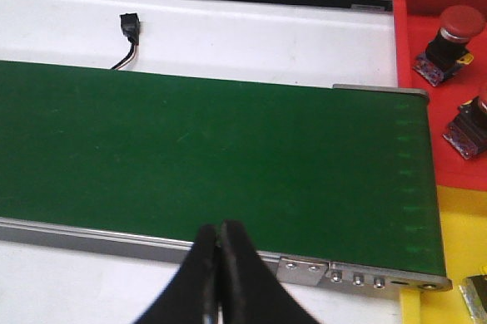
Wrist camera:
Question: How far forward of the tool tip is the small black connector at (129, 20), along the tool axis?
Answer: 40.3 centimetres

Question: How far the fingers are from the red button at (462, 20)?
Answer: 35.8 centimetres

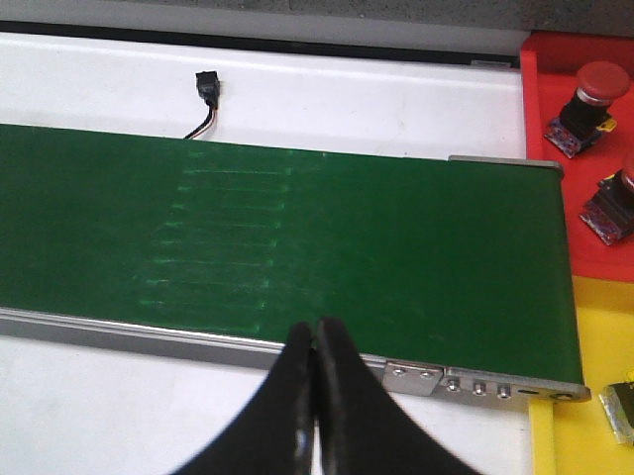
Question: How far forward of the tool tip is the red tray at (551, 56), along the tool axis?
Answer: 38.7 centimetres

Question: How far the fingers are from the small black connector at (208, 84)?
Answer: 41.4 centimetres

